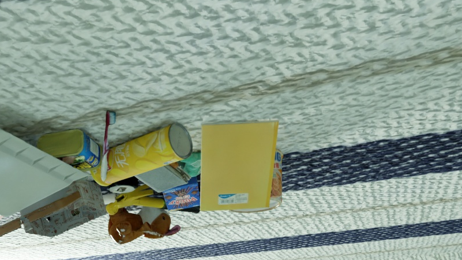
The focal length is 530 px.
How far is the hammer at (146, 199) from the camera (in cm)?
140.9
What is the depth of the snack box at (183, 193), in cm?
129.3
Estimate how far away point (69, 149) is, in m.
0.98
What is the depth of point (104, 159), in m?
0.97
